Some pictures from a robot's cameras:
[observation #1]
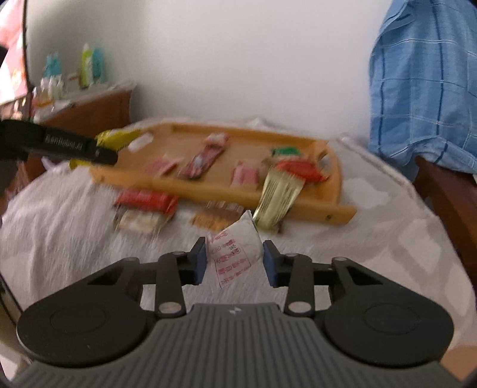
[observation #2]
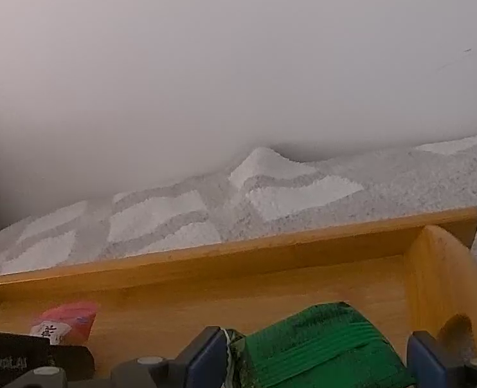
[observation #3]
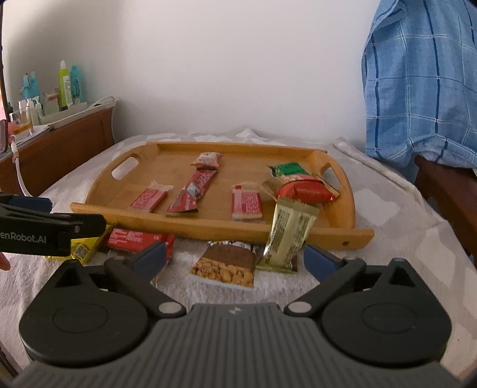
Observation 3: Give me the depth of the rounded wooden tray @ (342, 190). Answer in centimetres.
25.8
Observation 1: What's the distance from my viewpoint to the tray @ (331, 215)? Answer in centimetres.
23.8
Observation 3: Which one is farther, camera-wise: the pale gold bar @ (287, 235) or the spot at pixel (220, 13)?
spot at pixel (220, 13)
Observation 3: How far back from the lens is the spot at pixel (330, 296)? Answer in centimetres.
6.1
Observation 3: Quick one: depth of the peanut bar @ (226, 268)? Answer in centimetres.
17.9
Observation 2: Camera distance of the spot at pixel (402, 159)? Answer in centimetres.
39.5
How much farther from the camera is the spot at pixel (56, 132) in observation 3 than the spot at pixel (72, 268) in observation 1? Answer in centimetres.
23.4
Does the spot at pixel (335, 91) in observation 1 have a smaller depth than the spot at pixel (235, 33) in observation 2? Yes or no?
no
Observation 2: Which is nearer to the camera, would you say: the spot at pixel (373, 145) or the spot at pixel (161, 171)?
spot at pixel (373, 145)
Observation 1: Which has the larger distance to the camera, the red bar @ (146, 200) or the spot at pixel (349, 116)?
spot at pixel (349, 116)
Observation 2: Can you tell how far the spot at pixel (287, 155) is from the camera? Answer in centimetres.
50.0
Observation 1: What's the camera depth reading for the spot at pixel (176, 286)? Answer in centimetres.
6.9
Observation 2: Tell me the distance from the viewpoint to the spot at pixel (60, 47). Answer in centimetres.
52.3
